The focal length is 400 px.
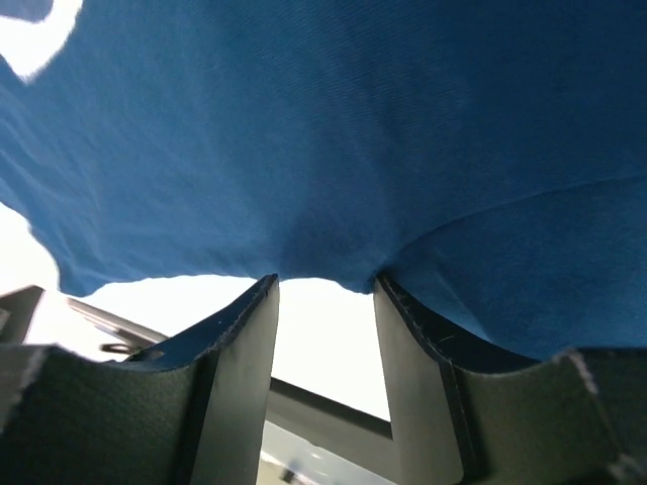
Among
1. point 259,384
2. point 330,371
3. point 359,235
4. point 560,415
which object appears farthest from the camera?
point 330,371

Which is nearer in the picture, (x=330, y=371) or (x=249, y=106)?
(x=249, y=106)

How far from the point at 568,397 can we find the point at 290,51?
92 mm

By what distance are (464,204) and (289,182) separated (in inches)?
2.30

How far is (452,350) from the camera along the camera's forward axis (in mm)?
76

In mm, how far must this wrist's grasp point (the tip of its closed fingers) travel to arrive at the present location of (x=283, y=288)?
71

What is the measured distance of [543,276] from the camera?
10.6cm

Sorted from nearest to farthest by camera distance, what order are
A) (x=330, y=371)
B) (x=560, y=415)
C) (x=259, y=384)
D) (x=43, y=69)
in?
1. (x=560, y=415)
2. (x=259, y=384)
3. (x=43, y=69)
4. (x=330, y=371)

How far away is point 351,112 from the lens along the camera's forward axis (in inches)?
3.96

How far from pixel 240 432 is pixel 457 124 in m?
0.085

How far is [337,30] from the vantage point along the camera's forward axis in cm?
8.6

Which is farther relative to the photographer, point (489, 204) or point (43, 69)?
point (43, 69)

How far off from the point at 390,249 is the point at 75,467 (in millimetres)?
101

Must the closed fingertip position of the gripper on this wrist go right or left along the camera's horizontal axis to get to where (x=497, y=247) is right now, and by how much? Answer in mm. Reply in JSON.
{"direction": "right", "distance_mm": 50}

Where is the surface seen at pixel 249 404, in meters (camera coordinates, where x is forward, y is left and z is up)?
(0.094, 0.018, -0.039)

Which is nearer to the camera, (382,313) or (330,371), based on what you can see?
(382,313)

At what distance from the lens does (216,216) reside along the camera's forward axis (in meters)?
0.175

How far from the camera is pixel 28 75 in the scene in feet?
0.584

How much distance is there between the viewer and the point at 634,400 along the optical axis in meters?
0.029

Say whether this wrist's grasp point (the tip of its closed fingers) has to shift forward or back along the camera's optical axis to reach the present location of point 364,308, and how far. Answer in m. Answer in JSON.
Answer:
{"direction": "forward", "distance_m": 0.040}

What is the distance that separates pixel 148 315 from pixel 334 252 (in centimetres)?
33.4

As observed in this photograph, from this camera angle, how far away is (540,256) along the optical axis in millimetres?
102

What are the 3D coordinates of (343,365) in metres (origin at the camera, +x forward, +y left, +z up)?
(0.250, -0.014, -0.079)

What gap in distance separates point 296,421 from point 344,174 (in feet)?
1.149

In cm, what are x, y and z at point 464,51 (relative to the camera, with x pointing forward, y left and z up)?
(7.6, -2.9, 3.8)

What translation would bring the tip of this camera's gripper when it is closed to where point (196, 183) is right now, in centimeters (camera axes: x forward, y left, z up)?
(1.5, 5.1, 4.2)

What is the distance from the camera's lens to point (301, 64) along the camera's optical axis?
0.319 ft
